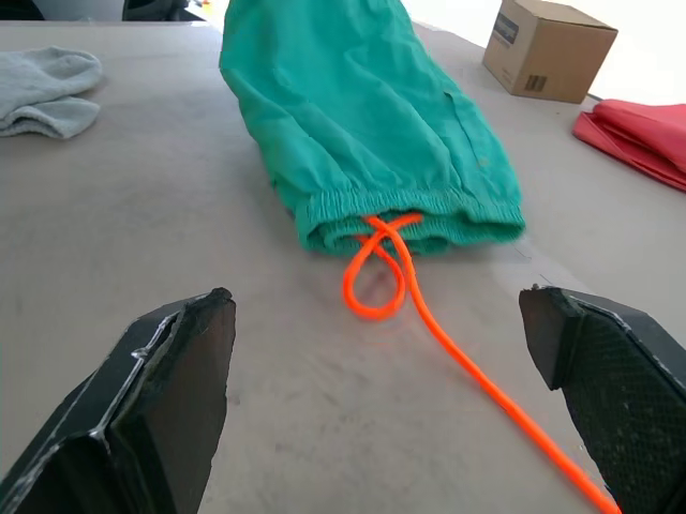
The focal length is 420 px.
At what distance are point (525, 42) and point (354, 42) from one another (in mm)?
317

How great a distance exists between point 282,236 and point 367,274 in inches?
2.31

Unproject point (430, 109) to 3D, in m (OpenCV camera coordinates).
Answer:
(0.066, -0.107, 0.309)

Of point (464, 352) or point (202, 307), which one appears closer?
point (202, 307)

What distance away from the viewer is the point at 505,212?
257 millimetres

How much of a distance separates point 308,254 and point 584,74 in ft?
1.631

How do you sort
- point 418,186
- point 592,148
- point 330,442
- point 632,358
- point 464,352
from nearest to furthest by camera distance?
point 632,358 < point 330,442 < point 464,352 < point 418,186 < point 592,148

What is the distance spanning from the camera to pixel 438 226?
0.824 feet

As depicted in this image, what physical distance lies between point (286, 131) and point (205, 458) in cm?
21.4

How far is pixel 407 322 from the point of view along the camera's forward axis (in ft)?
0.714

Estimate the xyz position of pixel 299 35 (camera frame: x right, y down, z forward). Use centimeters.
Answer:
(-3.1, -16.2, 31.1)

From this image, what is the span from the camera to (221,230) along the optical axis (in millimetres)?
256

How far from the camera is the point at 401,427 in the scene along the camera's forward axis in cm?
17.5

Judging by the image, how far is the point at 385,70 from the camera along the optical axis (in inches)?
12.61

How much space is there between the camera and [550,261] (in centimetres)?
27.6

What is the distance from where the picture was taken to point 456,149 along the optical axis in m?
0.281

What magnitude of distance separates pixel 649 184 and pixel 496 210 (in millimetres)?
236

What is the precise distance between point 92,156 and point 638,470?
13.55 inches

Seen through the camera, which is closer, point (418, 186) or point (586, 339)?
point (586, 339)

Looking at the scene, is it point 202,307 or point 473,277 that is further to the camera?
point 473,277

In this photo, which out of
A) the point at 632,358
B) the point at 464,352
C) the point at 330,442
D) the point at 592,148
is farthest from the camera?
the point at 592,148

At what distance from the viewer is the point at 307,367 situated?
7.53 inches

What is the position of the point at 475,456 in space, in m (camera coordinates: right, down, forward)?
(0.054, 0.082, 0.169)
